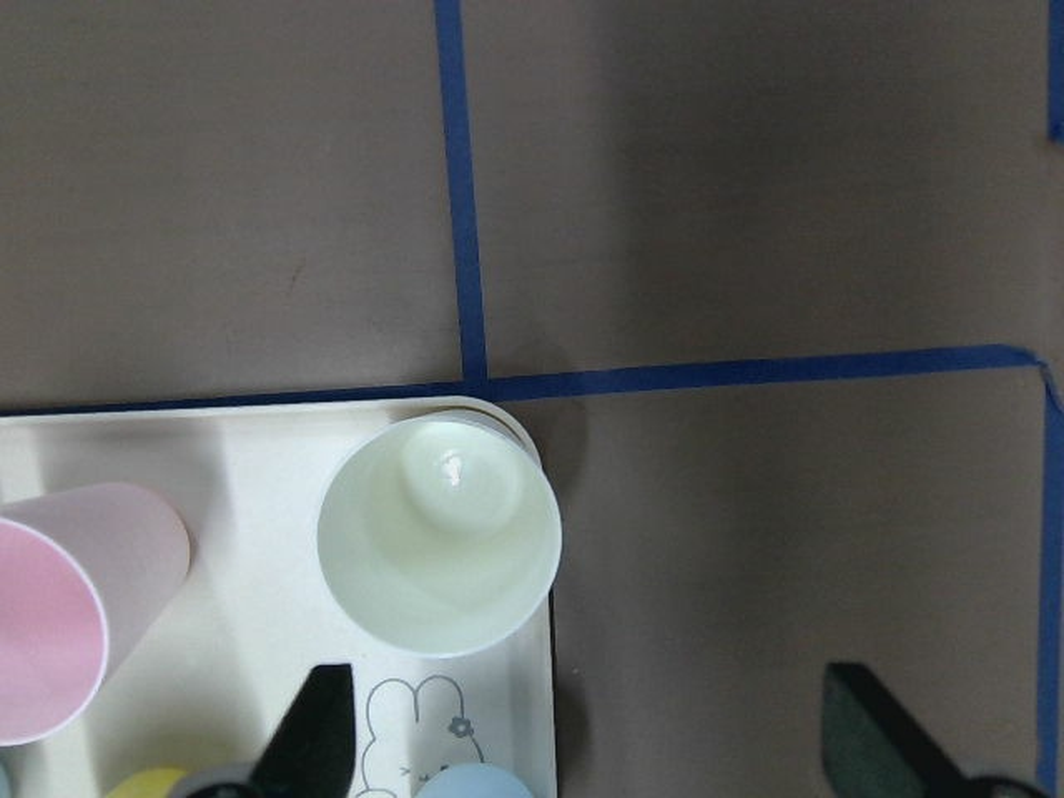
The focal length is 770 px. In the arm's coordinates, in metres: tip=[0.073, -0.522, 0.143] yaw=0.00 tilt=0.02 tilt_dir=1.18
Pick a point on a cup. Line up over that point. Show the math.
Cup: at (93, 557)
Going straight down, the gripper lands at: (565, 503)
Error right in the image ≈ -0.154 m
Error up in the image ≈ 0.003 m
Image right, in the arm's axes = (cos(yaw), sin(yaw)) = (cos(0.00), sin(0.00)) = (1.000, 0.000)
Image up, in the arm's axes = (-sin(yaw), cos(yaw)) = (0.000, 1.000)
Move = error right × image right + error up × image up = -0.154 × (1.000, 0.000) + 0.003 × (0.000, 1.000) = (-0.154, 0.003) m
New position = tip + move = (0.073, -0.522) + (-0.154, 0.003) = (-0.081, -0.519) m
Length of the move = √((-0.154)² + 0.003²) = 0.154 m
Lined up before moving (within 0.02 m)? 0.154 ≥ 0.02, so no
